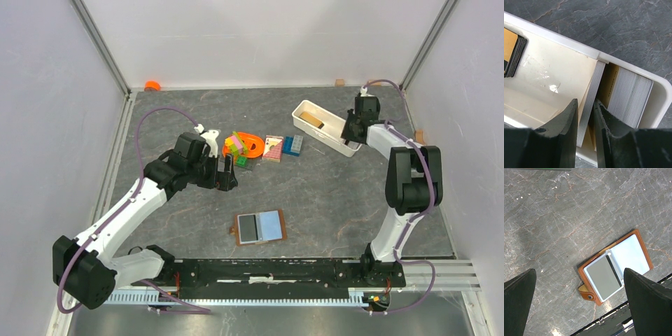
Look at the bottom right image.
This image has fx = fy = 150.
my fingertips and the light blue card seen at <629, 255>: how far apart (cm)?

About 20.6 cm.

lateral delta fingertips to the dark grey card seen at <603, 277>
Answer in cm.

About 4.7 cm to the right.

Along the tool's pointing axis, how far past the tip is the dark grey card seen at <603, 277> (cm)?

I'd say 7.7 cm.

